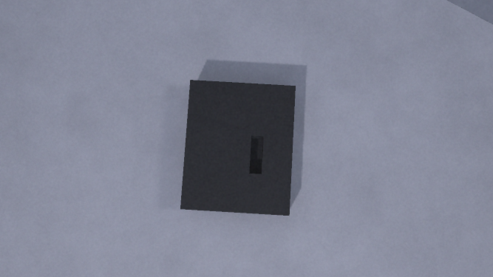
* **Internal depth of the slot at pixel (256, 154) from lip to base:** 1 centimeter
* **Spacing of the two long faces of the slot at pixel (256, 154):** 1 centimeter
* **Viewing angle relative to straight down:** 11°
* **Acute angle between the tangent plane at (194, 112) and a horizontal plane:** 0°
